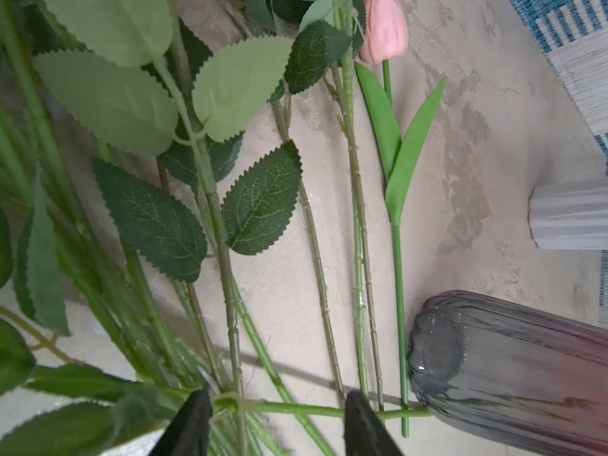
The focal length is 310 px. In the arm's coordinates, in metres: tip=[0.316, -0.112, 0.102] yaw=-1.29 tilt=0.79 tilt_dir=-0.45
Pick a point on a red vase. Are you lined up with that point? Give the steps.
Red vase: at (543, 383)
Going straight down, the gripper lands at: (197, 352)
Error right in the picture ~ 0.190 m
Error up in the picture ~ -0.028 m
Picture right, in the arm's axes = (cos(yaw), sin(yaw)) = (cos(-1.29), sin(-1.29)) = (0.277, -0.961)
Picture up, in the arm's axes = (-sin(yaw), cos(yaw)) = (0.961, 0.277)
Move = error right * picture right + error up * picture up = 0.190 * (0.277, -0.961) + (-0.028) * (0.961, 0.277) = (0.026, -0.190) m
New position = tip + move = (0.316, -0.112) + (0.026, -0.190) = (0.342, -0.302) m
Length of the move = sqrt(0.026**2 + (-0.190)**2) = 0.192 m
Lined up (within 0.02 m)? 0.192 >= 0.02, so no
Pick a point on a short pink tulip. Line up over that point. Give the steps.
Short pink tulip: at (386, 42)
Going straight down, the gripper lands at: (197, 352)
Error right in the picture ~ 0.121 m
Error up in the picture ~ 0.187 m
Picture right, in the arm's axes = (cos(yaw), sin(yaw)) = (cos(-1.29), sin(-1.29)) = (0.277, -0.961)
Picture up, in the arm's axes = (-sin(yaw), cos(yaw)) = (0.961, 0.277)
Move = error right * picture right + error up * picture up = 0.121 * (0.277, -0.961) + 0.187 * (0.961, 0.277) = (0.213, -0.064) m
New position = tip + move = (0.316, -0.112) + (0.213, -0.064) = (0.529, -0.176) m
Length of the move = sqrt(0.213**2 + (-0.064)**2) = 0.222 m
Lined up before moving (within 0.02 m)? 0.222 >= 0.02, so no
